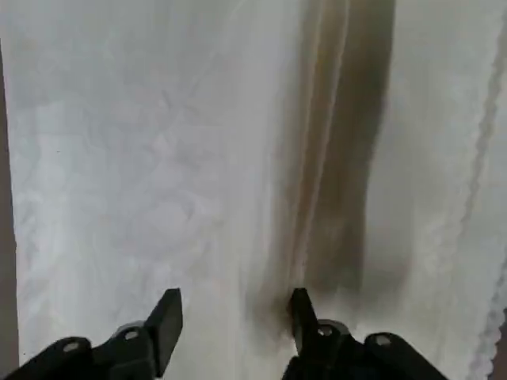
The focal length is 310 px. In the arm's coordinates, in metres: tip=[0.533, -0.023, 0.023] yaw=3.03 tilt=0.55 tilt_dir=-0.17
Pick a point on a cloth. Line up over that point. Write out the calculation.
Cloth: at (236, 152)
Where the gripper would land: (251, 289)
Offset right in the picture ≈ -0.007 m
Offset up in the picture ≈ 0.075 m
Picture right, in the arm's axes = (cos(yaw), sin(yaw)) = (cos(3.03), sin(3.03)) = (-0.994, 0.111)
Picture up, in the arm's axes = (-sin(yaw), cos(yaw)) = (-0.111, -0.994)
Move = offset right × picture right + offset up × picture up = -0.007 × (-0.994, 0.111) + 0.075 × (-0.111, -0.994) = (-0.001, -0.075) m
Goal = tip + move = (0.533, -0.023) + (-0.001, -0.075) = (0.532, -0.098) m
Length of the move = √((-0.001)² + (-0.075)²) = 0.075 m
Lined up before moving (within 0.02 m)? 0.075 ≥ 0.02, so no
